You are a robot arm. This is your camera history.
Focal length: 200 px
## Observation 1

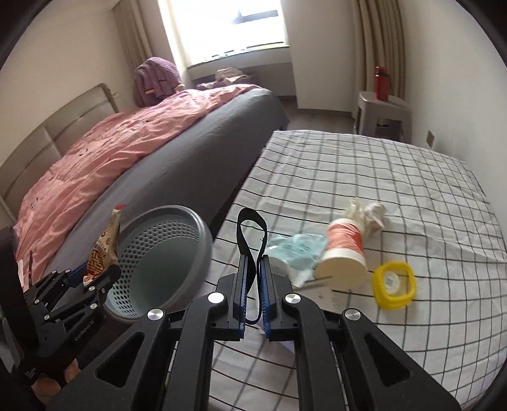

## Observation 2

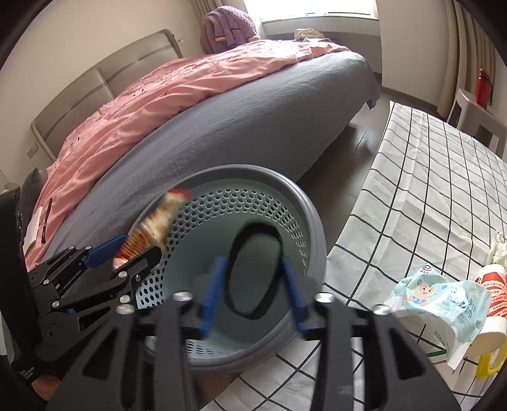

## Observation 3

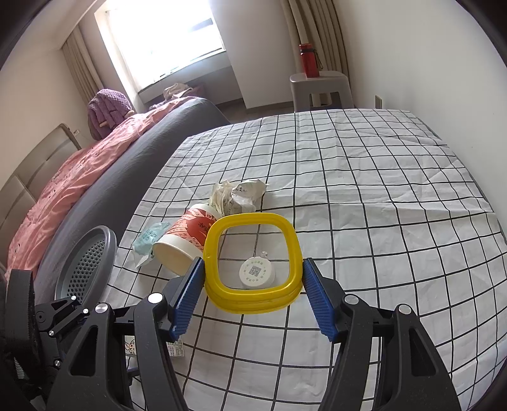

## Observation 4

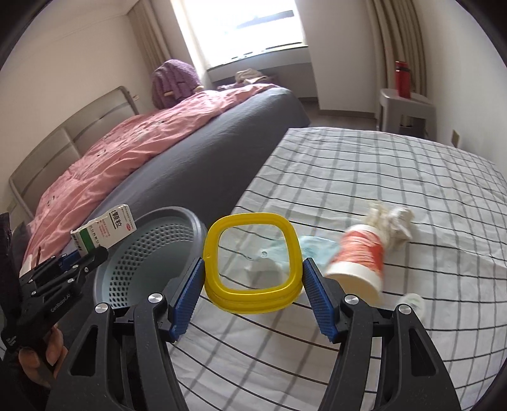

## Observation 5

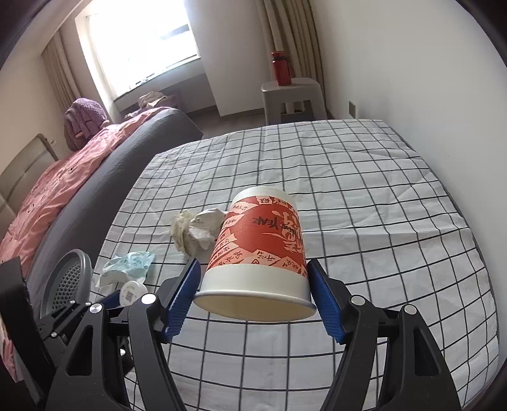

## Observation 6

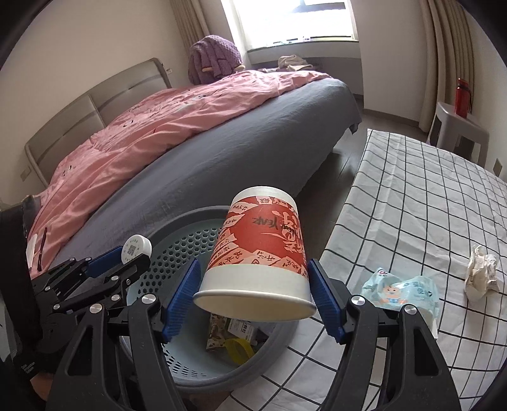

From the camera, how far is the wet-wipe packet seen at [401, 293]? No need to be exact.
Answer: 13cm
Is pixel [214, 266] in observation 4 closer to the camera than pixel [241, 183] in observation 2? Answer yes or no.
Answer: Yes
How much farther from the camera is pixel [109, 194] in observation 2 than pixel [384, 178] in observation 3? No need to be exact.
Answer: 5cm
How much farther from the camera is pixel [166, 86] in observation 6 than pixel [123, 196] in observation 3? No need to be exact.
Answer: 125cm
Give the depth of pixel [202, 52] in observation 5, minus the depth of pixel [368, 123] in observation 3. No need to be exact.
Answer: 95cm
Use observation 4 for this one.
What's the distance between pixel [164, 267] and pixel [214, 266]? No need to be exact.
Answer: 40cm
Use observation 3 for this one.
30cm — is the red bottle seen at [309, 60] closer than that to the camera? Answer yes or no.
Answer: No
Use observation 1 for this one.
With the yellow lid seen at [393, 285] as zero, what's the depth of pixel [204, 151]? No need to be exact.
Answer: 42cm
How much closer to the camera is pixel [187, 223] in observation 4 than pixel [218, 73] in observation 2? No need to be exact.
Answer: 9cm
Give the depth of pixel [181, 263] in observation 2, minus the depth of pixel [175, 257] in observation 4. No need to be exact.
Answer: -12cm
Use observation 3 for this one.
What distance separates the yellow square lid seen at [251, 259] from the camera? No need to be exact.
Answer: 22cm
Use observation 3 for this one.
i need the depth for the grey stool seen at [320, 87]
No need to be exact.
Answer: 72cm
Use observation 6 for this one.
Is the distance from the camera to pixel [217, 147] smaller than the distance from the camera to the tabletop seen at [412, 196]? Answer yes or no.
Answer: No
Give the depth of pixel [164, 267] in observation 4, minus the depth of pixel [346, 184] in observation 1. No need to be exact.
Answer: 7cm
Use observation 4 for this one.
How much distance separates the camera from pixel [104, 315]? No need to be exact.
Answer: 5cm
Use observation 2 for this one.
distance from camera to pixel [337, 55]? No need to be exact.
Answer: 58cm
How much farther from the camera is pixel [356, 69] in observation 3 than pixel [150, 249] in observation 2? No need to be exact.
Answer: 86cm
